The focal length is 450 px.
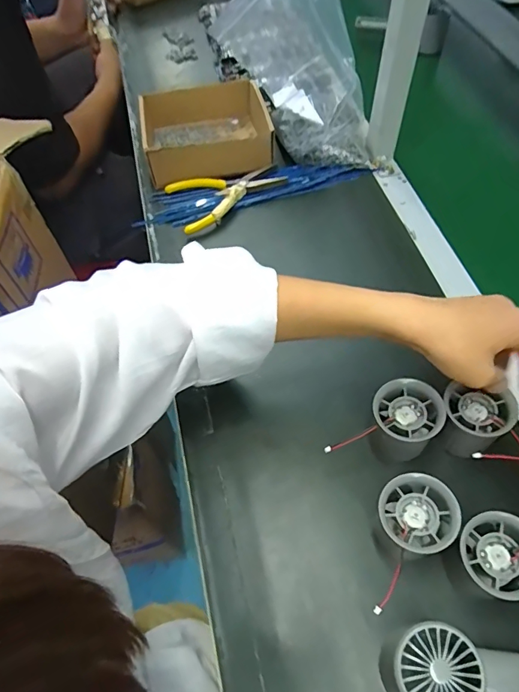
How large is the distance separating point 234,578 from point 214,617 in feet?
0.101

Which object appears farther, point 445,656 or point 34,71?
point 34,71

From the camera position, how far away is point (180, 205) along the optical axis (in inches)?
23.72

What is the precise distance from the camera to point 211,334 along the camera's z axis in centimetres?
32.6

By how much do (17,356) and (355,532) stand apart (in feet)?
0.921

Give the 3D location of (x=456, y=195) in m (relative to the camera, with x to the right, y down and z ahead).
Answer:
(0.320, -0.238, 0.744)

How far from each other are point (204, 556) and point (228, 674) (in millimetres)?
83

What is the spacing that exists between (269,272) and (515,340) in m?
0.179

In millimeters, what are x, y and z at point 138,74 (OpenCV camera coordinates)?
(-206, -461, 837)

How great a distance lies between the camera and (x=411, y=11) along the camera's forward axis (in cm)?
50.2

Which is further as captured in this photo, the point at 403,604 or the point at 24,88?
the point at 24,88

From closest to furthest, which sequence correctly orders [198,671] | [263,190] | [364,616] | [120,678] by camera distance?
[120,678]
[364,616]
[198,671]
[263,190]

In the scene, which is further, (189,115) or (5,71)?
(5,71)

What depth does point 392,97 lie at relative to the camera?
0.574m

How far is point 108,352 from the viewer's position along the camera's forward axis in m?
0.298

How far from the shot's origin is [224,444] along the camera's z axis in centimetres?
40.7

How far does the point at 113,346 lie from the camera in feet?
0.987

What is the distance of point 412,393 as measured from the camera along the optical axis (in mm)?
366

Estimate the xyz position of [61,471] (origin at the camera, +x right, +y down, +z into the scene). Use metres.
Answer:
(-0.133, 0.086, 0.302)

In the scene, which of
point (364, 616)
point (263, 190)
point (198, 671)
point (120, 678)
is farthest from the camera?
point (263, 190)

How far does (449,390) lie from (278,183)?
0.359m

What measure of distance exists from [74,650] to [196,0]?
1135 millimetres

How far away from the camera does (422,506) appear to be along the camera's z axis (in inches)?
12.52
